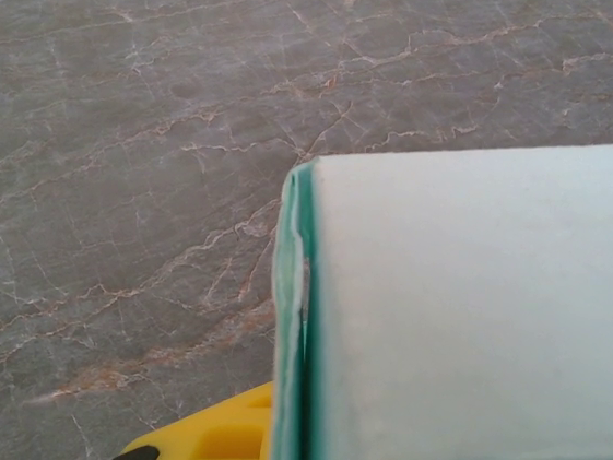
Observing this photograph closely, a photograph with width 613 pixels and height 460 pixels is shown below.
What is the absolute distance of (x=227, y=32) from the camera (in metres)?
0.25

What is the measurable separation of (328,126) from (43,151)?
5.38 inches

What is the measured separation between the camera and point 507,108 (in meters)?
0.23

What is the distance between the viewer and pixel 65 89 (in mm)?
222

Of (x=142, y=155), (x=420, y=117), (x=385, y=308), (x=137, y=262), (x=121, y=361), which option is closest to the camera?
(x=385, y=308)

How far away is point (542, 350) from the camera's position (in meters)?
0.04

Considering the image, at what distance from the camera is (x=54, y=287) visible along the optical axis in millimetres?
167

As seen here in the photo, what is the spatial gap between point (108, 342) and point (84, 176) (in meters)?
0.08

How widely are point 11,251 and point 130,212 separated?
49mm

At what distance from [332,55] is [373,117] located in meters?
0.05

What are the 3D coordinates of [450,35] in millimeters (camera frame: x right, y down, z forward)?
(88, -119, 265)

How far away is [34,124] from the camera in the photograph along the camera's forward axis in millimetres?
209

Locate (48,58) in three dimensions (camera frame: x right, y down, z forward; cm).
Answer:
(-14.0, -9.3, 23.3)

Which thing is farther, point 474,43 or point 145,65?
point 474,43

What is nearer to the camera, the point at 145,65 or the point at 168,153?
the point at 168,153

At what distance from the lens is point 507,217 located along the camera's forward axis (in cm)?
5.4

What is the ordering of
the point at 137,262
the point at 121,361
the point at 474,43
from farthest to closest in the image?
the point at 474,43
the point at 137,262
the point at 121,361

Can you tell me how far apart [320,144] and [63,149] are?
122 millimetres

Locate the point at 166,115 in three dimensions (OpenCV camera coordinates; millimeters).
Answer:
(-70, -58, 217)

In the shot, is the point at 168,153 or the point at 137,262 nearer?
the point at 137,262

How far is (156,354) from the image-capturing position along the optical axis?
6.16 inches

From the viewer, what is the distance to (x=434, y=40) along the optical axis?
261 millimetres

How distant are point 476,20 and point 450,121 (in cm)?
9.6
